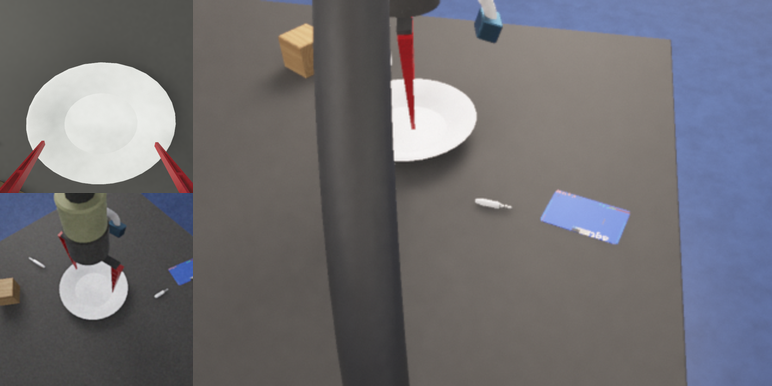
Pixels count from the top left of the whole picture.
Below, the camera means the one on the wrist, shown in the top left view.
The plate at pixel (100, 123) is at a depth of 14.4cm.
